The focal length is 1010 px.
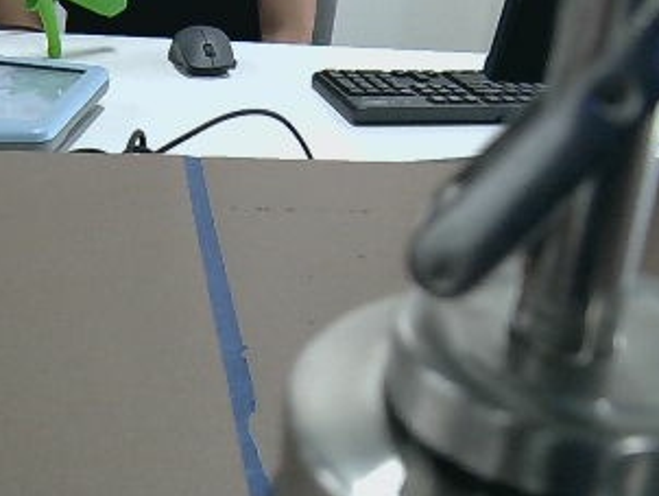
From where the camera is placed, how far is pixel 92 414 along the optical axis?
0.363m

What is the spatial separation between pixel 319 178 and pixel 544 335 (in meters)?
0.399

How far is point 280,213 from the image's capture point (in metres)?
0.551

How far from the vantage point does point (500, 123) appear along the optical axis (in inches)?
43.18

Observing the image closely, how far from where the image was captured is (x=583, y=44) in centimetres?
20.7

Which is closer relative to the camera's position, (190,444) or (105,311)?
(190,444)

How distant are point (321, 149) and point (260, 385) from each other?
587 millimetres

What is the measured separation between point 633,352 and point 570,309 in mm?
23

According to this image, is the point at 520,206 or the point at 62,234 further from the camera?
the point at 62,234

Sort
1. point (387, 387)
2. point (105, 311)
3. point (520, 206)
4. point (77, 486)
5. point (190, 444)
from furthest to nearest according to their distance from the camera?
point (105, 311) > point (190, 444) > point (77, 486) > point (387, 387) > point (520, 206)

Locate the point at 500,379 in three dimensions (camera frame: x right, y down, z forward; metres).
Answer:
(0.035, 0.027, 0.210)

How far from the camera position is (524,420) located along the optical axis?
0.199 m

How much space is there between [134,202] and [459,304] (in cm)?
34.5

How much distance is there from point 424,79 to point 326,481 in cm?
96.9

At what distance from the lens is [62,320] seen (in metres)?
0.420

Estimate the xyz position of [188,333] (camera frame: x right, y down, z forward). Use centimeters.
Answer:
(-6.0, 3.6, 42.4)

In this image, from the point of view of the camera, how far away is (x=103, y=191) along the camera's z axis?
1.814ft

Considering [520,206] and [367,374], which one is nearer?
[520,206]

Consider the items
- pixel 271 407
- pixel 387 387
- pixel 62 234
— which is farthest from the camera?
pixel 62 234

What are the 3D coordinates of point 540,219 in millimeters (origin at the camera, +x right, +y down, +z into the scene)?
(41, -5, 202)

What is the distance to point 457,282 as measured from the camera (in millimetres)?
203

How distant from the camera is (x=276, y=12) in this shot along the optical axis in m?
1.452

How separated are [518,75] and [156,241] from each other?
31.8 cm
